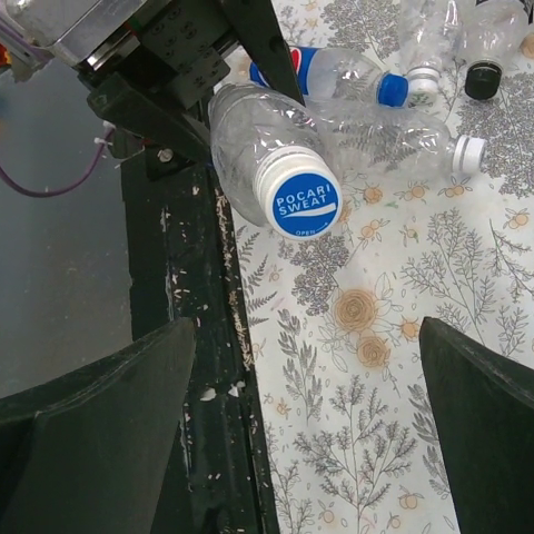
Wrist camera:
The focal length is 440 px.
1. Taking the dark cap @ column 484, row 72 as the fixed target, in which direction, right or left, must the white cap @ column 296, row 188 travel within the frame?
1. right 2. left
1
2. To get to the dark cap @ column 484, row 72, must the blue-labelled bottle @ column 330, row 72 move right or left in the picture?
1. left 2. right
2
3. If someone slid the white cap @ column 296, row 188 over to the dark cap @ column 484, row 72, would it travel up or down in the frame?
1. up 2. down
1
